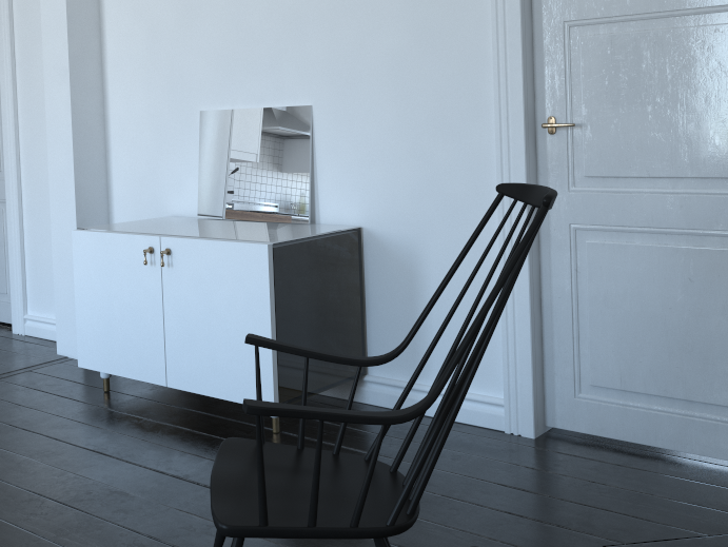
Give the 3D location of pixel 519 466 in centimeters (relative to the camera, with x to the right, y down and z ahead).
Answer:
(52, 63, 320)

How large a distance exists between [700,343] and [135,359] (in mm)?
2236

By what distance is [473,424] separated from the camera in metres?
3.61

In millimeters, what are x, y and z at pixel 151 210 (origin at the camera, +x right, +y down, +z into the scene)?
(-1063, -316, 4642)

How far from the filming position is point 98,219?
15.8 feet

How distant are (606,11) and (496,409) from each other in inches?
59.3

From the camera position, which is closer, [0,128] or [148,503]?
[148,503]

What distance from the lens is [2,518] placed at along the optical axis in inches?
117

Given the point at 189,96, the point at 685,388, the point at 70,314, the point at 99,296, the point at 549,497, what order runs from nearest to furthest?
the point at 549,497 < the point at 685,388 < the point at 99,296 < the point at 189,96 < the point at 70,314

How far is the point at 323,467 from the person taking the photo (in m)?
2.28

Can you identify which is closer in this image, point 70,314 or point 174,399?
point 174,399

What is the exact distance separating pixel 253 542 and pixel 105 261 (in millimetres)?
1698

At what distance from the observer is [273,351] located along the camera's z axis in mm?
3459

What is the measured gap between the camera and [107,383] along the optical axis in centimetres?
425

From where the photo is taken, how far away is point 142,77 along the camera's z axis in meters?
4.55

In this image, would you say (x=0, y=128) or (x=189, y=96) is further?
(x=0, y=128)

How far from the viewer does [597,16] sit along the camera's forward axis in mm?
3104

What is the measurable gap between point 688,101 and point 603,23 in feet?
1.32

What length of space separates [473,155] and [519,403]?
3.01 feet

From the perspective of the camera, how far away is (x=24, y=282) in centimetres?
542

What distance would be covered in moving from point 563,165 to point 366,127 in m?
0.86

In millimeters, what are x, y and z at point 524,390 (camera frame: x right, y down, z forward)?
(580, 417, 3439)

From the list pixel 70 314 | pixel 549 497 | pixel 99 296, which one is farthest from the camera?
pixel 70 314
